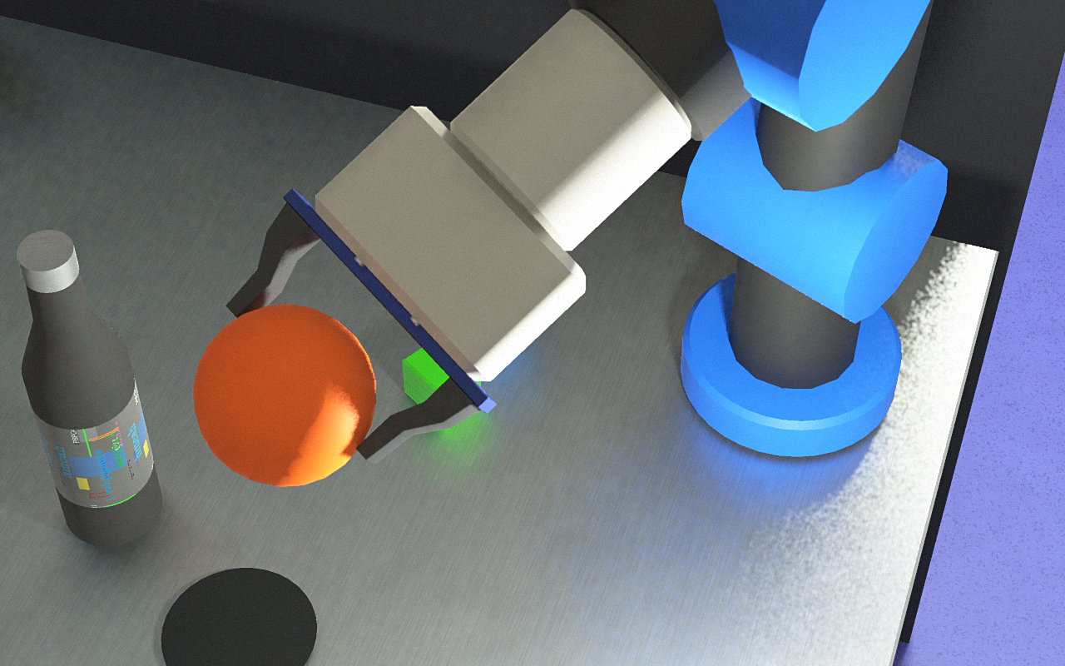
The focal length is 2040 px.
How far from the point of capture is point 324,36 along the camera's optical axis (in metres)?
1.714

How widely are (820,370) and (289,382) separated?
536mm

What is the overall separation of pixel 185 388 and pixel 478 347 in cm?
54.3

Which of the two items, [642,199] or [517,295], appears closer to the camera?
[517,295]

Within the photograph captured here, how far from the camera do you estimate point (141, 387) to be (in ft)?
4.313

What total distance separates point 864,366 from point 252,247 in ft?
1.391

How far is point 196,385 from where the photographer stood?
32.16 inches

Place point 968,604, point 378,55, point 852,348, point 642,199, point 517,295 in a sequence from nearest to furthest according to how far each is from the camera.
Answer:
1. point 517,295
2. point 852,348
3. point 642,199
4. point 378,55
5. point 968,604

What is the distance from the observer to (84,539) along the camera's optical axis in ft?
4.052

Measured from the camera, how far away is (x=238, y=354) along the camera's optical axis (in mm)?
804

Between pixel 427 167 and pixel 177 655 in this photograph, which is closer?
pixel 427 167

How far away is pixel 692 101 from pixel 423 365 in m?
0.503

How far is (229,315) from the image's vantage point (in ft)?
4.445

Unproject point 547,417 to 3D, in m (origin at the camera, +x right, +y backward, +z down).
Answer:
(0.009, -1.299, 0.054)

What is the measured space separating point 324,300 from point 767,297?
316 mm

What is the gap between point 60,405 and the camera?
3.708 ft

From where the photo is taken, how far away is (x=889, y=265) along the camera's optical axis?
1185 mm

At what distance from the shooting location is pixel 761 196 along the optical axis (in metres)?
1.157

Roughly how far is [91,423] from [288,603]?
16.1 cm

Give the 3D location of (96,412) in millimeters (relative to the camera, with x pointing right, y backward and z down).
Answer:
(-244, -1140, 44)

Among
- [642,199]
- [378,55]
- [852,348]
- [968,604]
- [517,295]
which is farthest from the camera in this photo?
[968,604]

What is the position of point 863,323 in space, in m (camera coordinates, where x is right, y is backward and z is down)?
(0.212, -1.304, -0.006)

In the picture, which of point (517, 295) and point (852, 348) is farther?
point (852, 348)
